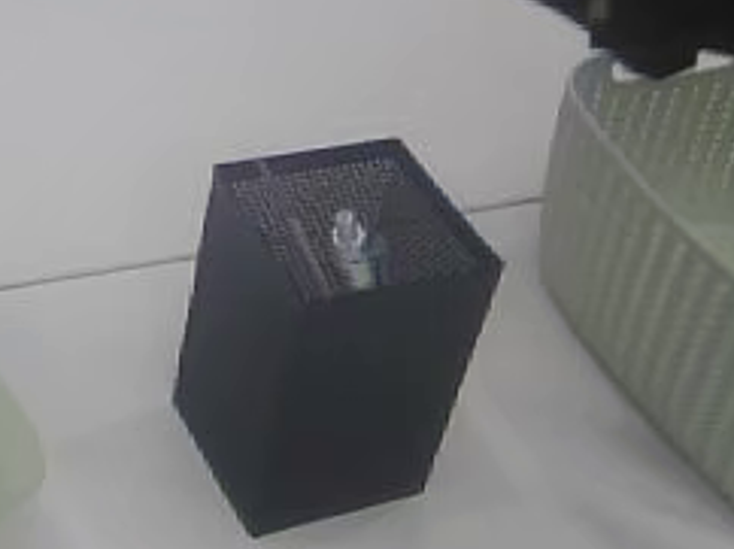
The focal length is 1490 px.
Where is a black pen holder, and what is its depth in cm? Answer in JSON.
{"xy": [347, 283], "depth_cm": 44.8}
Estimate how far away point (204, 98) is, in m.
0.709
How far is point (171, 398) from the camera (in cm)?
55.7
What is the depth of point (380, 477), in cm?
52.0
